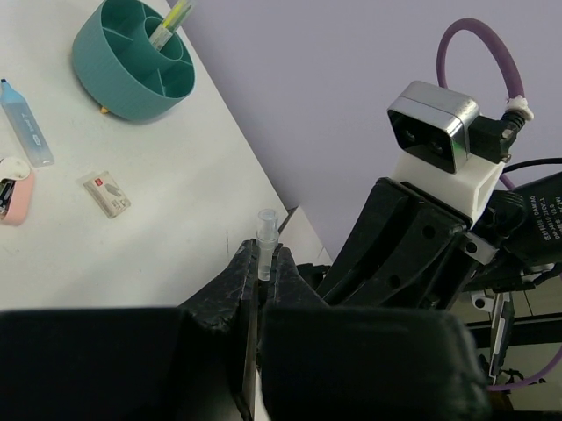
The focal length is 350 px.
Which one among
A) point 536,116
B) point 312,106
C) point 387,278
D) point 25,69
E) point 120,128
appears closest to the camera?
point 387,278

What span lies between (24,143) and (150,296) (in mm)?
234

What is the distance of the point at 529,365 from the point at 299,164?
297.0 cm

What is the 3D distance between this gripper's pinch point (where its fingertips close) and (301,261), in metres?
0.653

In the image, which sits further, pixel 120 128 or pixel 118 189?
pixel 120 128

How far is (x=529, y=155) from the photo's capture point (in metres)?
0.621

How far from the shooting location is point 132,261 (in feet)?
1.489

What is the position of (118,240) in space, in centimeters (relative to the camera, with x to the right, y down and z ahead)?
(-21.2, 3.5, 44.6)

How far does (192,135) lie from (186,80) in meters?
0.121

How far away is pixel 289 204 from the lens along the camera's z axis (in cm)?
86.4

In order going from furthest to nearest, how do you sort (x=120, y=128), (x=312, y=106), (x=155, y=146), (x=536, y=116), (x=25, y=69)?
(x=312, y=106) > (x=536, y=116) > (x=155, y=146) > (x=120, y=128) > (x=25, y=69)

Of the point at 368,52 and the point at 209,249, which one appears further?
the point at 368,52

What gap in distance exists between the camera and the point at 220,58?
2.436 ft

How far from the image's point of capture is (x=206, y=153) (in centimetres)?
64.1

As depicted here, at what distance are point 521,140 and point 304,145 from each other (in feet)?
1.359

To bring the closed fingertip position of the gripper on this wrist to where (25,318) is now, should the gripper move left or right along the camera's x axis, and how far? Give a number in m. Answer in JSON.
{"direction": "left", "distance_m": 0.019}

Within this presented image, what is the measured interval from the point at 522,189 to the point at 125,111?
0.467 m

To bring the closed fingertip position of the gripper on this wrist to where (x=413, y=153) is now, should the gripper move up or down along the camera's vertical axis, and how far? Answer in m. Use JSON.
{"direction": "up", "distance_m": 0.053}

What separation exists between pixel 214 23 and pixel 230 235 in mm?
447

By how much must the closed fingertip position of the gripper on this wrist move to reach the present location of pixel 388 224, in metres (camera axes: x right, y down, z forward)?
(0.069, -0.010, 0.051)

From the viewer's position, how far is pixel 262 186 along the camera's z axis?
0.769m

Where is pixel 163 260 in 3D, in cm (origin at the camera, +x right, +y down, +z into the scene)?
(-16.9, 6.7, 49.6)

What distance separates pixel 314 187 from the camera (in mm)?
817

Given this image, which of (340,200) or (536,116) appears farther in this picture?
(340,200)

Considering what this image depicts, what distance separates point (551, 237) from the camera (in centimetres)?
21.0

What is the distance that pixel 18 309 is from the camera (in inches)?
13.23

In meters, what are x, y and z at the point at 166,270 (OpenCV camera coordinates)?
(-0.164, 0.082, 0.494)
